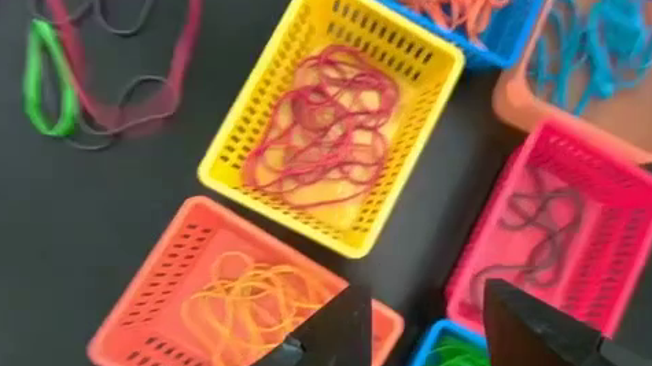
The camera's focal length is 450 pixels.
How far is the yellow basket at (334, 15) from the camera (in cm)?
28.6
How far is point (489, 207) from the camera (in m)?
0.33
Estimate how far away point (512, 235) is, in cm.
35.2
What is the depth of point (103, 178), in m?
0.31
